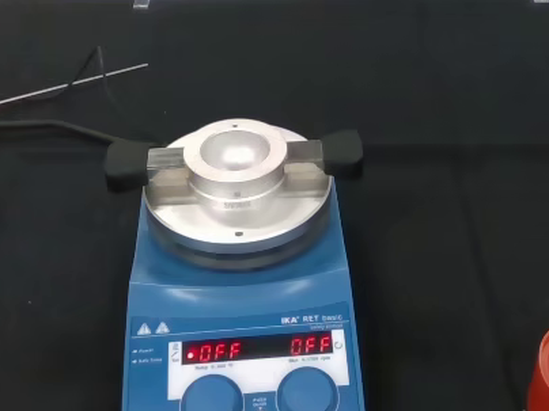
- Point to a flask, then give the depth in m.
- I don't see a flask.
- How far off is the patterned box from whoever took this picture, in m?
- There isn't a patterned box in this view.
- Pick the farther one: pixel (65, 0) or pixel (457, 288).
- I'd go with pixel (65, 0).
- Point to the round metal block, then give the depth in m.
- (238, 163), 0.618 m
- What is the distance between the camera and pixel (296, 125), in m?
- It's about 0.831 m away.
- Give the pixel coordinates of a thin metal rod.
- (27, 95)
